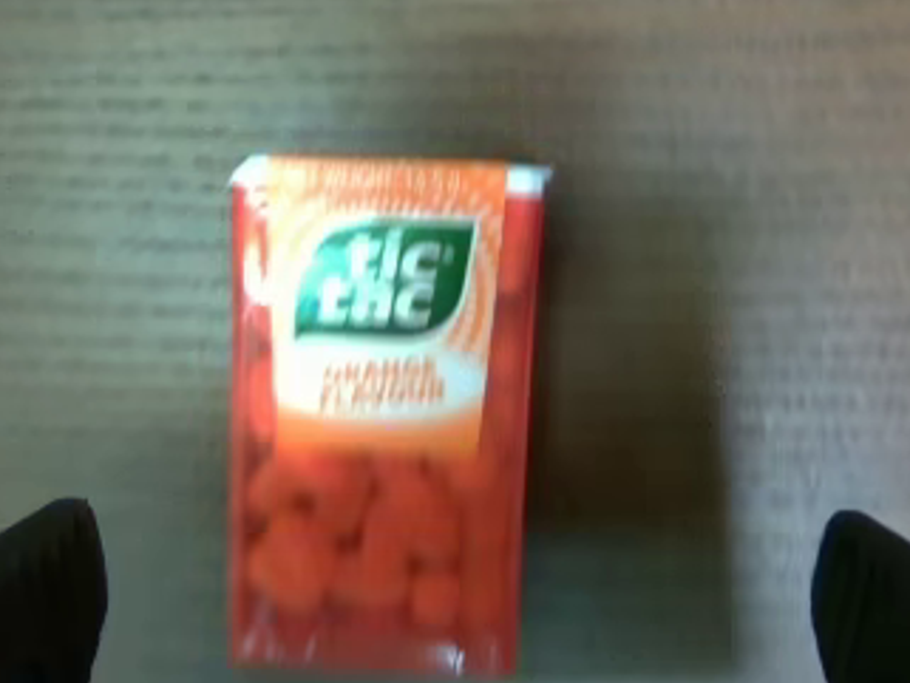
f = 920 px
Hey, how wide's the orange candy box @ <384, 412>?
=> 3.6 cm
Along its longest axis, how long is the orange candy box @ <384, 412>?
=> 6.4 cm
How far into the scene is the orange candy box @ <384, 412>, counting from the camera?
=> 11.1 cm
